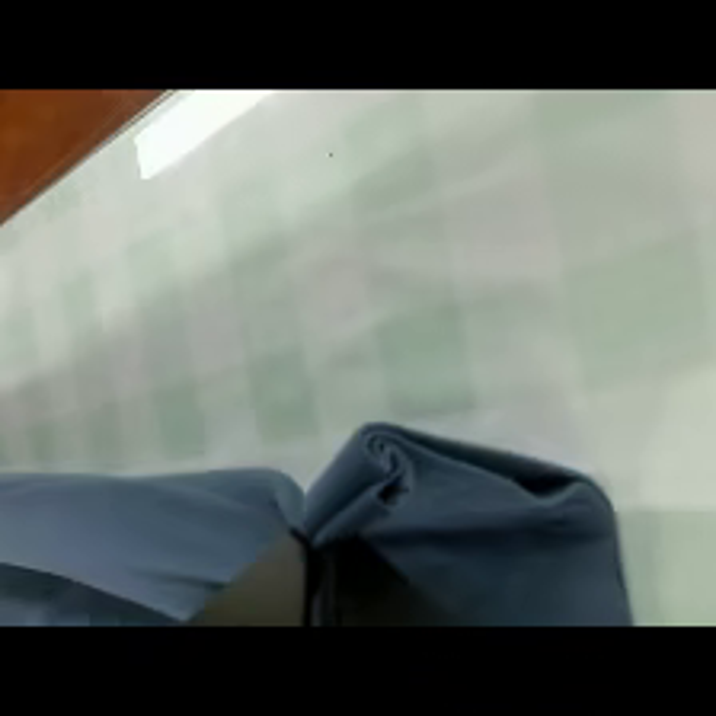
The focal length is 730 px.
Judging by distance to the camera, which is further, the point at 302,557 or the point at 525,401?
the point at 525,401

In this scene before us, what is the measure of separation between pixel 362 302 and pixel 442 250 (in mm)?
42

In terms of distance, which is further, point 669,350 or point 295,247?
point 295,247

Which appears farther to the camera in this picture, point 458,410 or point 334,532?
point 458,410

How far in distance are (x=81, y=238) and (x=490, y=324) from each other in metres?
0.282

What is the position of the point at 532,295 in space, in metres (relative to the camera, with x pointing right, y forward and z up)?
(0.075, 0.248, 0.035)

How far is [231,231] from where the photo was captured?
35.0 cm

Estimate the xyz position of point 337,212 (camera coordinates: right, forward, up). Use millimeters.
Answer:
(11, 303, 77)

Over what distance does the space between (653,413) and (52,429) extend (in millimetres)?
384

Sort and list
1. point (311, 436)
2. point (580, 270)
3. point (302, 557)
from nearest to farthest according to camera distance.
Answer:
point (302, 557), point (580, 270), point (311, 436)

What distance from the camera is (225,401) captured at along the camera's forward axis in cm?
36.4

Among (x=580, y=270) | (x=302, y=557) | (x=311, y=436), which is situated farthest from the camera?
(x=311, y=436)

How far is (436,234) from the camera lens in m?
0.271

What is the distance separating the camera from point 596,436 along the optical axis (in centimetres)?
23.8

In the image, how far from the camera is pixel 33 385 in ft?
1.652

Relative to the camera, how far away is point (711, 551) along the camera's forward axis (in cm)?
21.6

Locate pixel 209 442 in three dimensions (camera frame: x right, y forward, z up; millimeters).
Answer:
(-52, 376, -23)

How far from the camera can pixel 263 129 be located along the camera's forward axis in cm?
32.8

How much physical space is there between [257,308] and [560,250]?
0.148 metres

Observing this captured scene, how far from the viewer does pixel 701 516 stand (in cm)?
21.7

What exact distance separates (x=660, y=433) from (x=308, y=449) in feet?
0.493

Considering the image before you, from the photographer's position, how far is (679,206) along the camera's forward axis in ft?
0.703

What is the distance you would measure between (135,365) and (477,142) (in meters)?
0.235
